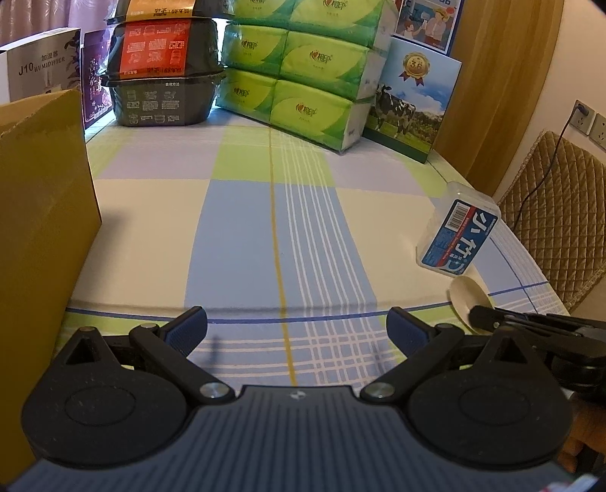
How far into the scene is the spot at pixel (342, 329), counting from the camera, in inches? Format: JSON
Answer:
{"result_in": 7.7}
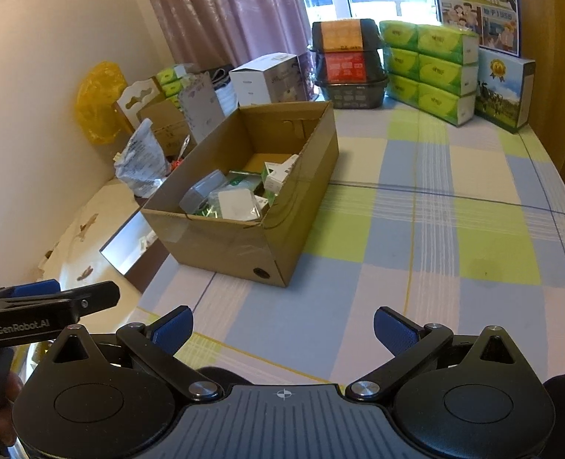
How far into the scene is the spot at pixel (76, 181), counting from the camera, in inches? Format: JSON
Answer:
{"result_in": 51.0}
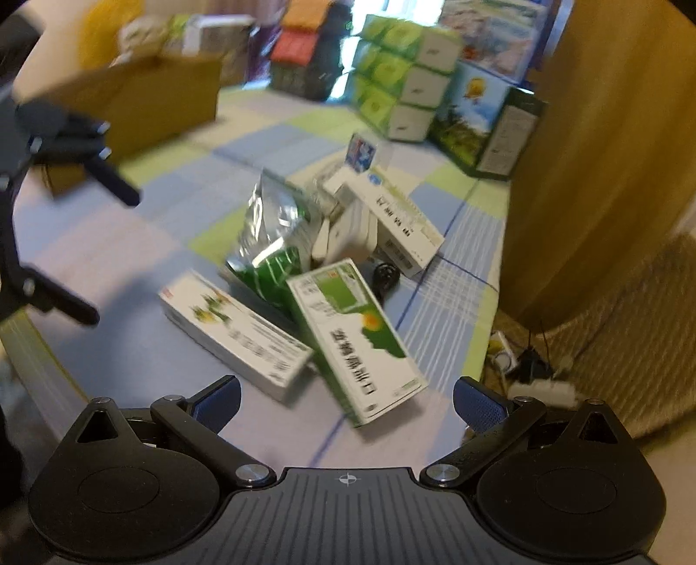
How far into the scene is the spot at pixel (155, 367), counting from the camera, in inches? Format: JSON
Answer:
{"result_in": 8.4}
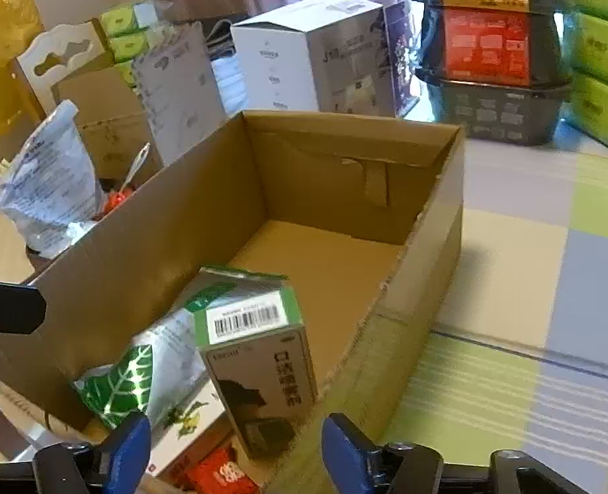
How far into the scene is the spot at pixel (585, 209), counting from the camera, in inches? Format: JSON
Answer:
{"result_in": 18.9}
